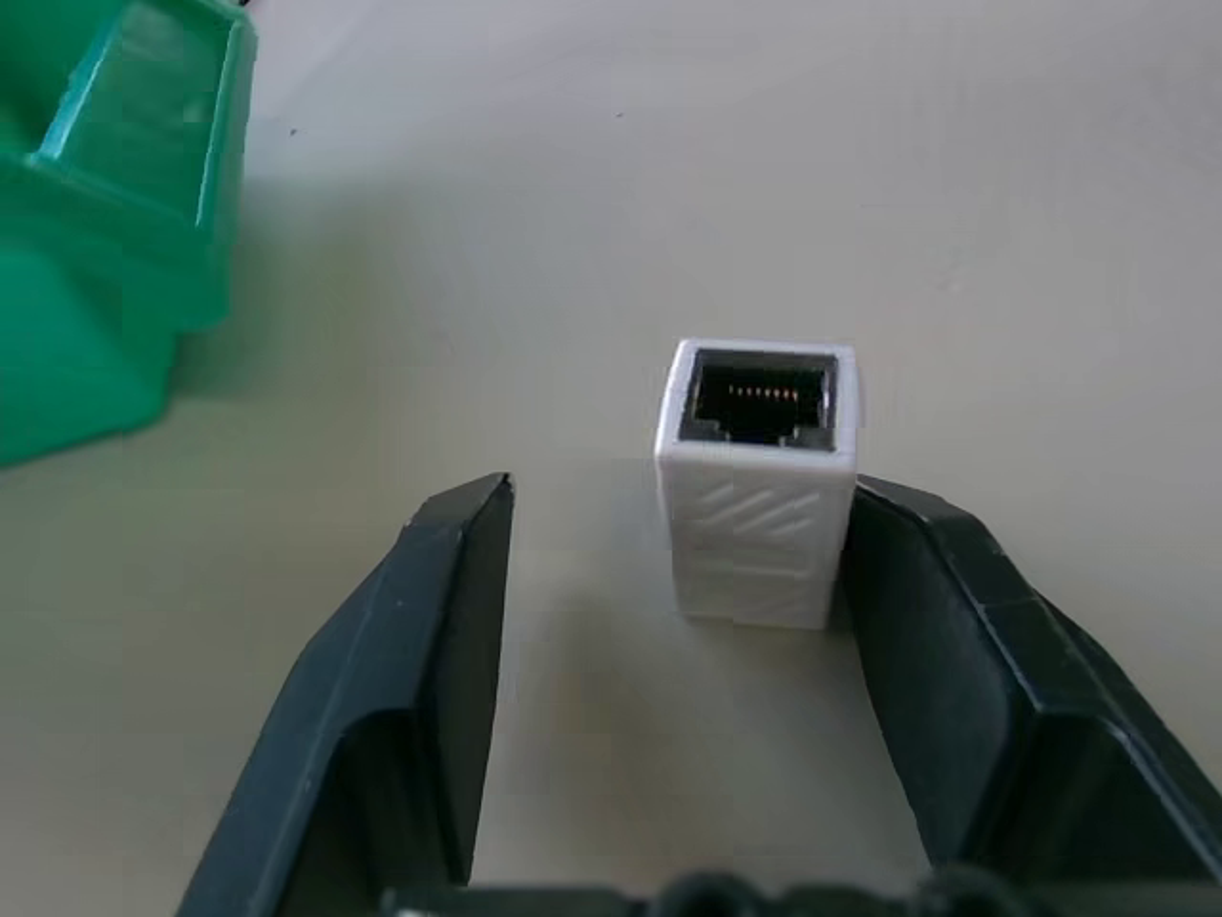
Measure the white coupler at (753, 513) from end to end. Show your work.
Actual size ≈ 3.6 cm
Edge pixels: (749, 623), (761, 342)
Apparent size = √((761 - 749)² + (623 - 342)²) = 281 px
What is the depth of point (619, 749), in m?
0.091
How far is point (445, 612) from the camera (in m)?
0.066
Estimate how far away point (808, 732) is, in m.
0.089
